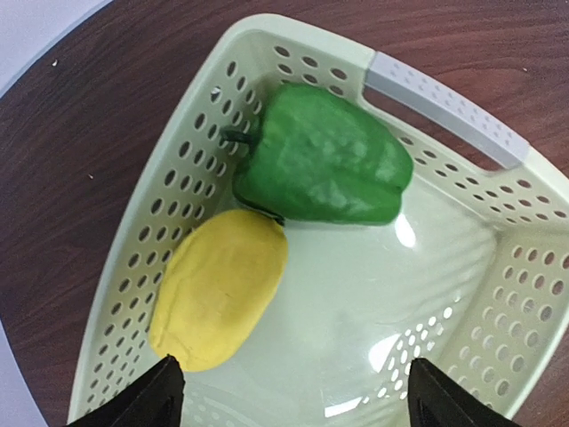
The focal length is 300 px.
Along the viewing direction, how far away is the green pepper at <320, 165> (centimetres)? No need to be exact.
roughly 13 cm
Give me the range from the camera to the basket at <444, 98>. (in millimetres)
roughly 104 mm
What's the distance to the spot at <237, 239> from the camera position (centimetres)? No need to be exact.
roughly 15 cm
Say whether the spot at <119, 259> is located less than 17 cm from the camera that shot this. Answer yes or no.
yes
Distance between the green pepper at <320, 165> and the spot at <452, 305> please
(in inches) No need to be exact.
roughly 5 in
